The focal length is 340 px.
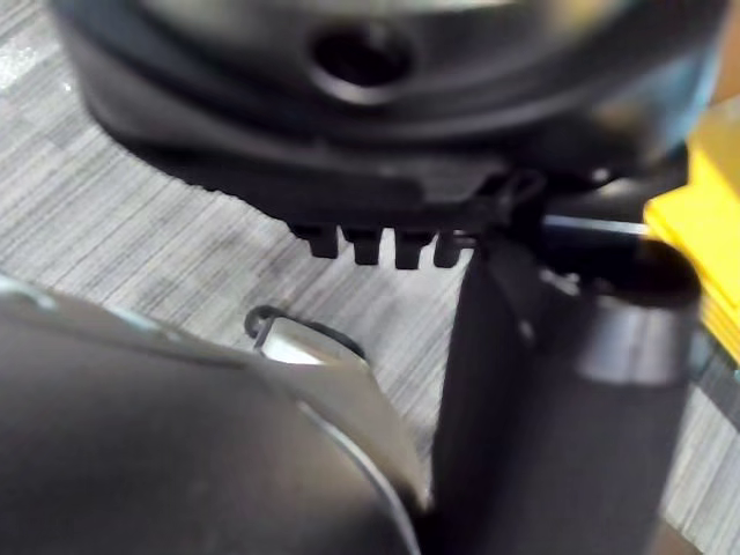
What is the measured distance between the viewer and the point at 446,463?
0.063m

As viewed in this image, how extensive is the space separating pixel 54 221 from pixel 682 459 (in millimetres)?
1231

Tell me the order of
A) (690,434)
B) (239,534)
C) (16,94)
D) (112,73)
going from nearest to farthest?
1. (112,73)
2. (239,534)
3. (16,94)
4. (690,434)

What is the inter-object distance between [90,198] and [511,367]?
681 mm

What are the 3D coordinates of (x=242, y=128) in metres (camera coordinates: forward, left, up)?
(0.048, 0.020, 0.023)

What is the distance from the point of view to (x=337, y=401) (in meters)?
0.186

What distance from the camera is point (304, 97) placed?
0.044 metres

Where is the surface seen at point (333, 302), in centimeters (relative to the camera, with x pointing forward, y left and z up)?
(58.3, 8.9, -1.2)

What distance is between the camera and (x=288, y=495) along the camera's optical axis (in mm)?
81

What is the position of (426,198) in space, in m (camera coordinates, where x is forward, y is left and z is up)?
(0.060, -0.007, 0.017)

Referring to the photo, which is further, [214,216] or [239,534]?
[214,216]

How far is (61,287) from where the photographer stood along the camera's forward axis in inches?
20.36

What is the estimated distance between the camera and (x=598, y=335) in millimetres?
41

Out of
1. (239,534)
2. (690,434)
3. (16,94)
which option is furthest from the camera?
(690,434)

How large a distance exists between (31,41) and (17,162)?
188 millimetres

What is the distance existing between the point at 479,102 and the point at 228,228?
579mm

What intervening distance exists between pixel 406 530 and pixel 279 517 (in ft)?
0.092

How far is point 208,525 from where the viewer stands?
0.067 meters

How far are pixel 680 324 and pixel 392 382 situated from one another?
0.585m

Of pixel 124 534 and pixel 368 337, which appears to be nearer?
pixel 124 534

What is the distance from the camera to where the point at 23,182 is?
505mm

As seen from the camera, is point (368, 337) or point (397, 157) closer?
point (397, 157)

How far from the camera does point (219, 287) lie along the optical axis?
1.810 ft
